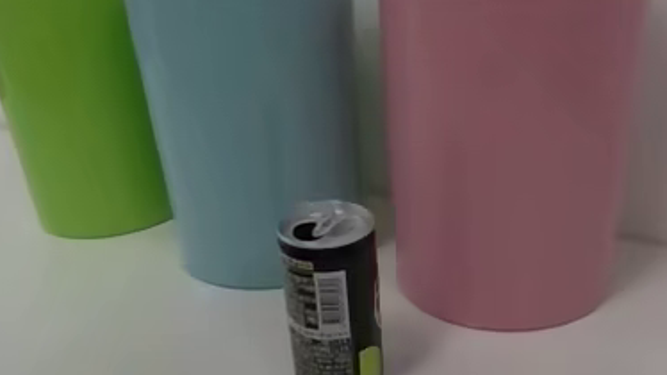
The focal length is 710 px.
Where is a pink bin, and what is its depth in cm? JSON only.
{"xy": [510, 95], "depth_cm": 37.1}
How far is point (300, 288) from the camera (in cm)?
36.0
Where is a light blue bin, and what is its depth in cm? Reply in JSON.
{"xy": [248, 83], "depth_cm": 44.2}
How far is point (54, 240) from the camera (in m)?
0.62
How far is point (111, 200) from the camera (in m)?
0.60
